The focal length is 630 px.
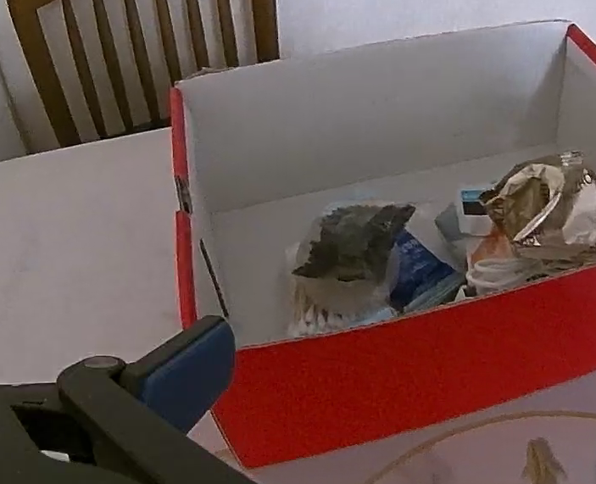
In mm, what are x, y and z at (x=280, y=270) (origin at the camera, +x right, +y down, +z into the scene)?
(-12, 19, 422)

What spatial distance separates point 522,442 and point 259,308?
0.585 feet

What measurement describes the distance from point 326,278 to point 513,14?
1064 mm

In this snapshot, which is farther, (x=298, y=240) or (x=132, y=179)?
(x=132, y=179)

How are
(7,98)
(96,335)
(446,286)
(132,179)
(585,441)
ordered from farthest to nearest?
1. (7,98)
2. (132,179)
3. (96,335)
4. (446,286)
5. (585,441)

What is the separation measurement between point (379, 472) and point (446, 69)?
0.268 meters

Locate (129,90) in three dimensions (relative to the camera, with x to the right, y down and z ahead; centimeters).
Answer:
(-31.8, -26.7, 112.1)

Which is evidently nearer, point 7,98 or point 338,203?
point 338,203

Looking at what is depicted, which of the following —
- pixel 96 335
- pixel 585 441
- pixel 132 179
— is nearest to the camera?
pixel 585 441

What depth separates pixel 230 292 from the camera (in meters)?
0.415

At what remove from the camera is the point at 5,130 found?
3.673ft

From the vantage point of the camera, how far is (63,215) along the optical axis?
19.22 inches

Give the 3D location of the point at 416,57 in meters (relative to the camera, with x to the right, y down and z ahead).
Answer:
(0.078, -0.124, 0.408)

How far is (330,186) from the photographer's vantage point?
1.535 feet

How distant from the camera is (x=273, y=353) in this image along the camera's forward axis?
24.7 centimetres

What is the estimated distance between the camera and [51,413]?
8.6 cm

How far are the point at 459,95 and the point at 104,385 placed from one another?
15.40 inches

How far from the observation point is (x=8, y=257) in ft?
1.515

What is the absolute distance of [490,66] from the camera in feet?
1.373

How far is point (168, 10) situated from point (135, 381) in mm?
1071

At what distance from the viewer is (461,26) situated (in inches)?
47.82

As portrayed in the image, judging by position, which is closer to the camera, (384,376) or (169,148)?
(384,376)

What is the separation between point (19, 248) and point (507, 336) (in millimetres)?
370
